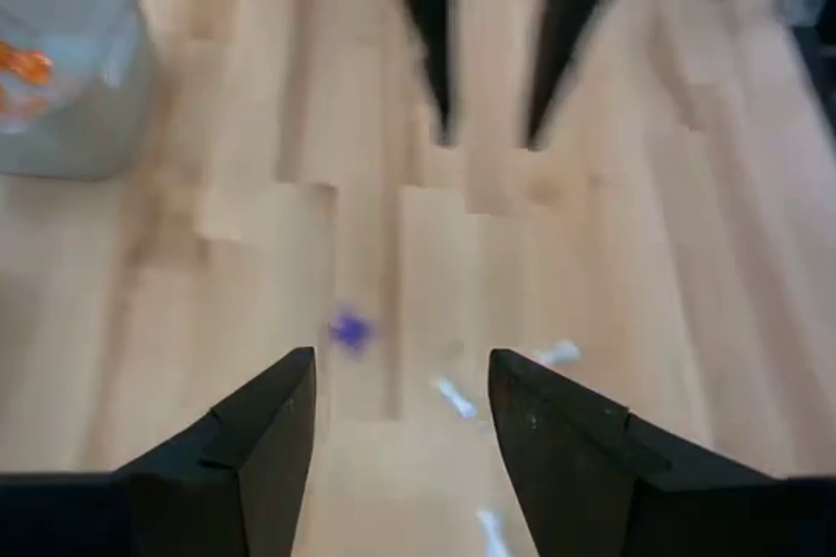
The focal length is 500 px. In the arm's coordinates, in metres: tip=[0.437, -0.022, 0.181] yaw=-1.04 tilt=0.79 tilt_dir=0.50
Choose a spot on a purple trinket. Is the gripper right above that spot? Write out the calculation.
Purple trinket: at (350, 328)
Spot straight below the gripper: (370, 461)
Gap right in the picture ≈ -0.010 m
Gap up in the picture ≈ 0.076 m
Picture right, in the arm's axes = (cos(yaw), sin(yaw)) = (cos(-1.04), sin(-1.04)) = (0.506, -0.862)
Picture up, in the arm's axes = (-sin(yaw), cos(yaw)) = (0.862, 0.506)
Move = gap right × picture right + gap up × picture up = -0.010 × (0.506, -0.862) + 0.076 × (0.862, 0.506) = (0.060, 0.047) m
Goal = tip + move = (0.437, -0.022) + (0.060, 0.047) = (0.497, 0.025) m
Distance to move = √(0.060² + 0.047²) = 0.076 m
Lined up (within 0.02 m)? 0.076 ≥ 0.02, so no
